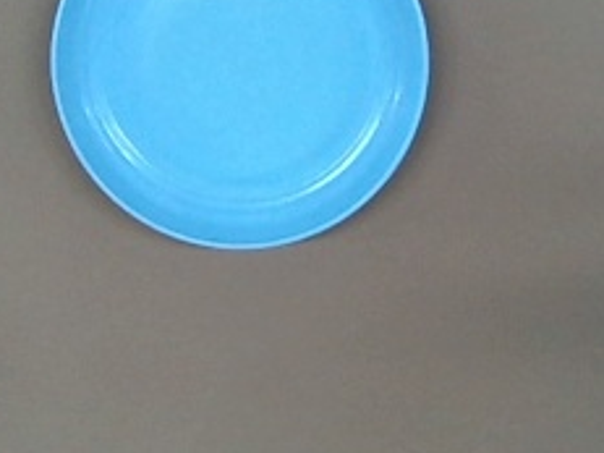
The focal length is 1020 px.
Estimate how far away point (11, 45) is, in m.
0.557
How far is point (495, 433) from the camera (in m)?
0.596
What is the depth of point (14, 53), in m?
0.558
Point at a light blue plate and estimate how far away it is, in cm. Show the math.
Location: (239, 51)
Edge pixels: (53, 61), (427, 61)
Size in pixels = 427 - 53 = 374 px
Real size ≈ 19.9 cm
Depth = focal length * real size / size in pixels = 1020 * 19.9 / 374 = 54.3 cm
